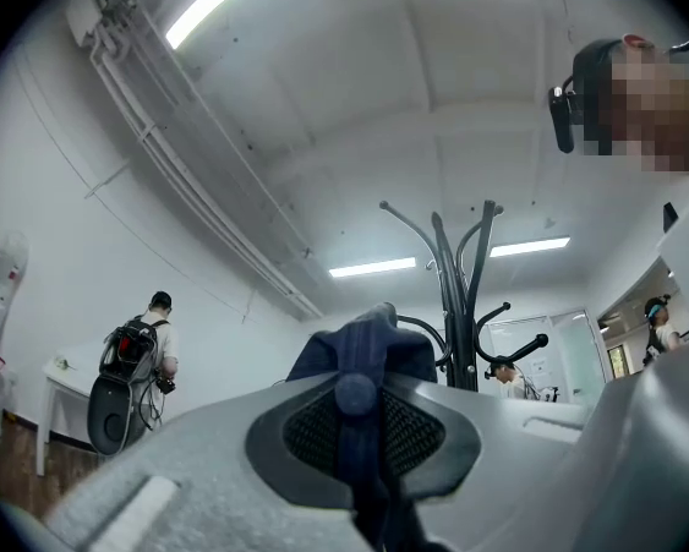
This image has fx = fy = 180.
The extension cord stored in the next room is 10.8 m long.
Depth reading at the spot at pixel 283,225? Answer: 2.90 m
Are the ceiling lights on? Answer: Yes, they're lit.
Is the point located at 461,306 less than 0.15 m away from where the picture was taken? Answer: nope
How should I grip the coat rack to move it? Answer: By its central pole, keeping it upright.
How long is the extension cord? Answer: 10.8 m
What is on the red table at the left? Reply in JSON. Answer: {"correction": "The table at the left is white, not red.", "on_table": "a small object that's hard to make out"}
